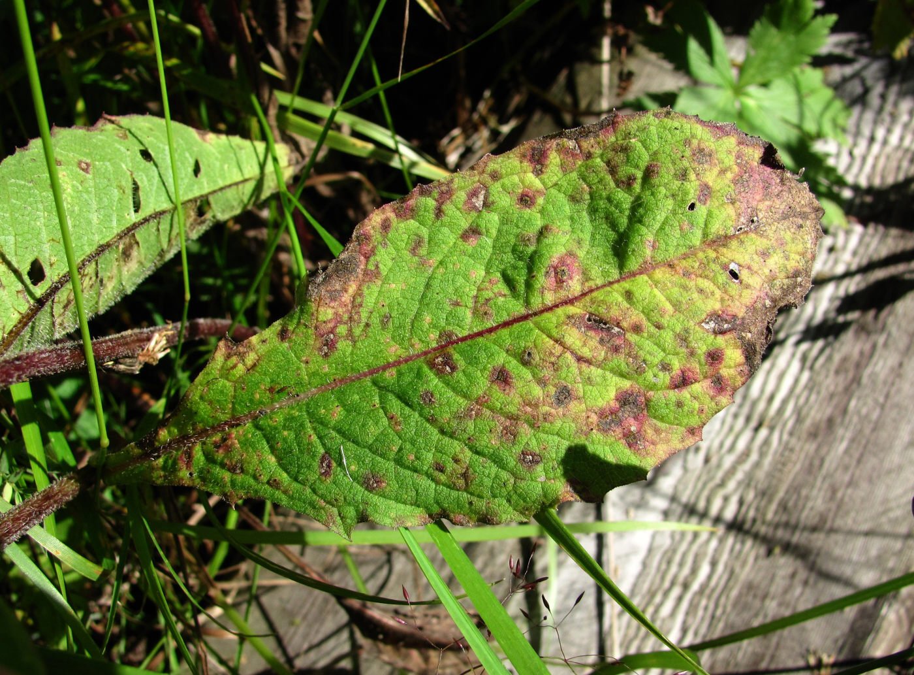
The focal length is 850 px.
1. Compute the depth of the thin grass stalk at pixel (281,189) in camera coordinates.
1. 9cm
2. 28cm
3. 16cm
3. 16cm
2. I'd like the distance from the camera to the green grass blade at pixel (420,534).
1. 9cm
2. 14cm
2. 14cm
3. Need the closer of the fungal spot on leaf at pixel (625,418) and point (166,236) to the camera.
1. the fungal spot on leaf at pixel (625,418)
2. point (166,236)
1. the fungal spot on leaf at pixel (625,418)
